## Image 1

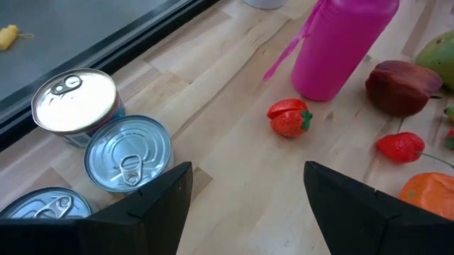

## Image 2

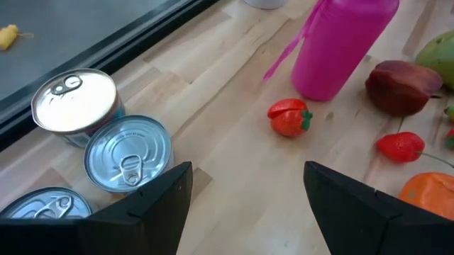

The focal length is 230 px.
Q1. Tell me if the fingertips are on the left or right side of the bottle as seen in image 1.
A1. left

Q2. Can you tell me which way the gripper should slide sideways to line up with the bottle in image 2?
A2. right

